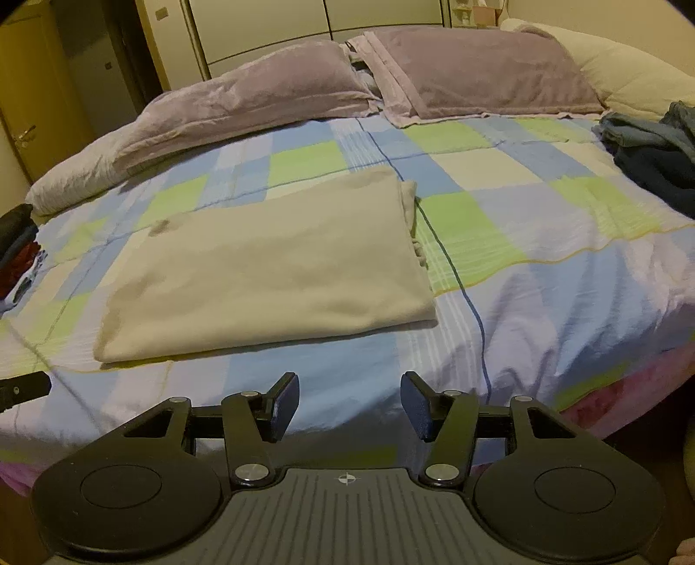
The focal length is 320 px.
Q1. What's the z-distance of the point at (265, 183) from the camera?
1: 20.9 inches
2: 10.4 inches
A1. 1

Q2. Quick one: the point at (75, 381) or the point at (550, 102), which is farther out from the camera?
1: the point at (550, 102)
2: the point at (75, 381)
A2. 1

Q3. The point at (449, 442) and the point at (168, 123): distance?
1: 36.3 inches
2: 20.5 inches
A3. 1

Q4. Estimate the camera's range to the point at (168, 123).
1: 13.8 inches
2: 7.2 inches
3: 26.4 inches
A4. 3

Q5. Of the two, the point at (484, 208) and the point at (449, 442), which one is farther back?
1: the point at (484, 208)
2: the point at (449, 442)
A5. 1

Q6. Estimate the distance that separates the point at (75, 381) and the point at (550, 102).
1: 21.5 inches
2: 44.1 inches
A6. 2

